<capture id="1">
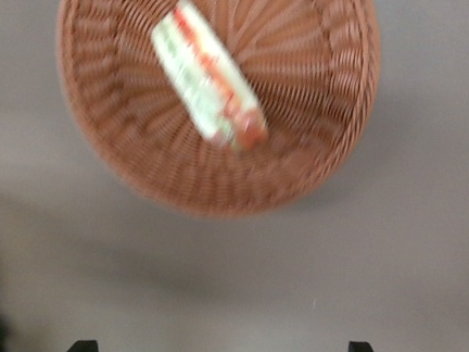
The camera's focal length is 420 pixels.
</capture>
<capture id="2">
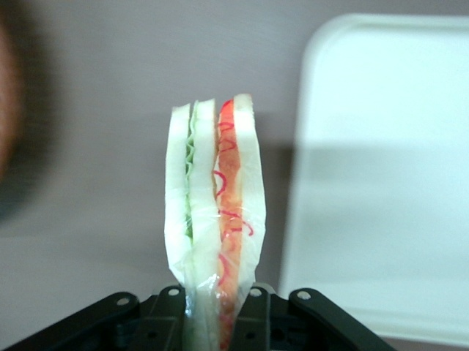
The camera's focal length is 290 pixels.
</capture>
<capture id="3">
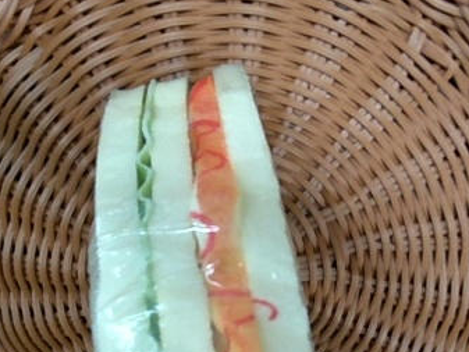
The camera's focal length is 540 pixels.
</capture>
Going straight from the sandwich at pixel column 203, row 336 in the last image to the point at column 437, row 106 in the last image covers 4.8 inches.
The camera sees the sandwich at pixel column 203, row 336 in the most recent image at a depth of 4.7 inches.
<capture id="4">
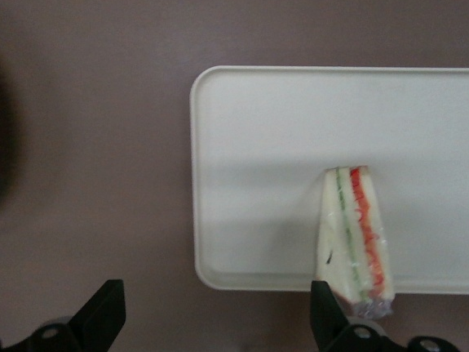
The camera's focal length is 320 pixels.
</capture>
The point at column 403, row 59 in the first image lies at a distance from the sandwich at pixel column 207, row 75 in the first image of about 8.1 inches.
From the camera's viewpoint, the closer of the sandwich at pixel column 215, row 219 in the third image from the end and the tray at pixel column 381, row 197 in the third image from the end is the sandwich.
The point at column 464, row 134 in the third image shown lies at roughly 7.5 inches from the camera.
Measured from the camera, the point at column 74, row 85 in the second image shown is 9.6 inches away.
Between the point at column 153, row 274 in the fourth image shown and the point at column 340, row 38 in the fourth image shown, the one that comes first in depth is the point at column 340, row 38 in the fourth image shown.
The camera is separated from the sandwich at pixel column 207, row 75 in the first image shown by 14.0 inches.
